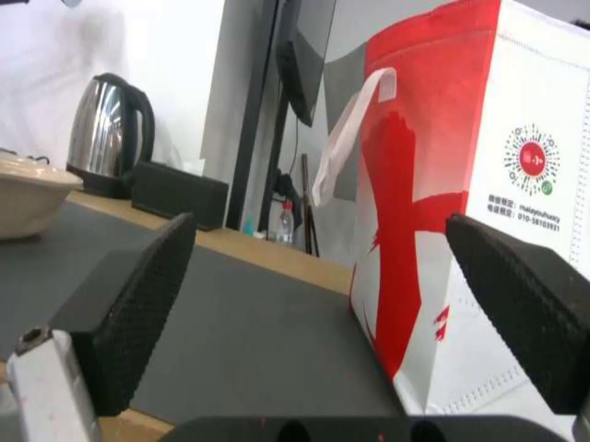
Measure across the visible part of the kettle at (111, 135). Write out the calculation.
Real size: about 20.1 cm
Opposite edges: (73, 128), (153, 144)
Apparent size = sqrt((153 - 73)^2 + (144 - 128)^2) = 82 px
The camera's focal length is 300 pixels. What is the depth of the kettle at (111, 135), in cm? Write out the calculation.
Distance from the camera = focal length * real size / apparent size = 300 * 20.1 / 82 = 73.5 cm
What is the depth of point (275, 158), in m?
1.482
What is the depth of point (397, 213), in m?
0.340
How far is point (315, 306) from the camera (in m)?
0.528
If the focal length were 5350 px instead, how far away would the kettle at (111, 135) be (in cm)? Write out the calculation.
Distance from the camera = focal length * real size / apparent size = 5350 * 20.1 / 82 = 1311.4 cm
